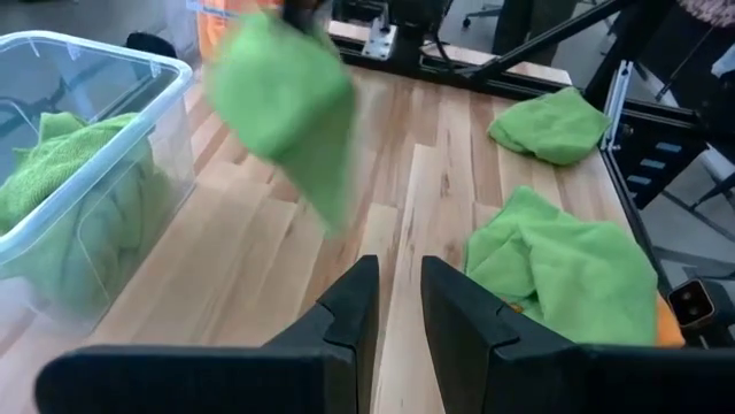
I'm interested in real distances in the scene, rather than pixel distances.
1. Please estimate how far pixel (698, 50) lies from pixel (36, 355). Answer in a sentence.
Pixel (36, 355) lies at a distance from pixel (698, 50) of about 361.7 cm.
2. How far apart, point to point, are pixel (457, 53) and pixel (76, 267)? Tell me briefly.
As the crow flies, pixel (457, 53) to pixel (76, 267) is 76.3 cm.
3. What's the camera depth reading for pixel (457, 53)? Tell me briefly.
Looking through the camera, pixel (457, 53) is about 79.7 cm away.
